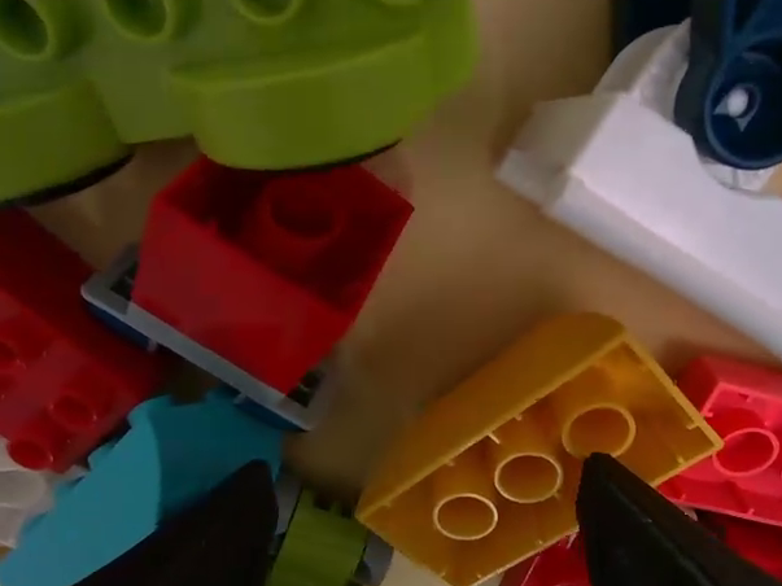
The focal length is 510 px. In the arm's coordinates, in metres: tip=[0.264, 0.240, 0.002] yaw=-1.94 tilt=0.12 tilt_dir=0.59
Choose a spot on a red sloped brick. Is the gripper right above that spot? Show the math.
Red sloped brick: at (265, 278)
Where the gripper would land: (431, 464)
Gap right in the image ≈ -0.023 m
Gap up in the image ≈ 0.044 m
Image right, in the arm's axes = (cos(yaw), sin(yaw)) = (cos(-1.94), sin(-1.94)) = (-0.361, -0.933)
Image up, in the arm's axes = (-sin(yaw), cos(yaw)) = (0.933, -0.361)
Move = gap right × image right + gap up × image up = -0.023 × (-0.361, -0.933) + 0.044 × (0.933, -0.361) = (0.049, 0.006) m
New position = tip + move = (0.264, 0.240) + (0.049, 0.006) = (0.313, 0.246) m
Distance to move = √(0.049² + 0.006²) = 0.049 m
Lined up (within 0.02 m)? 0.049 ≥ 0.02, so no
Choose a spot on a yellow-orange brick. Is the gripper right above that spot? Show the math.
Yellow-orange brick: at (524, 453)
Where the gripper would land: (431, 464)
Gap right in the image ≈ 0.018 m
Gap up in the image ≈ 0.007 m
Image right, in the arm's axes = (cos(yaw), sin(yaw)) = (cos(-1.94), sin(-1.94)) = (-0.361, -0.933)
Image up, in the arm's axes = (-sin(yaw), cos(yaw)) = (0.933, -0.361)
Move = gap right × image right + gap up × image up = 0.018 × (-0.361, -0.933) + 0.007 × (0.933, -0.361) = (0.000, -0.019) m
New position = tip + move = (0.264, 0.240) + (0.000, -0.019) = (0.264, 0.221) m
Distance to move = √(0.000² + (-0.019)²) = 0.019 m
Lined up (within 0.02 m)? 0.019 < 0.02, so yes
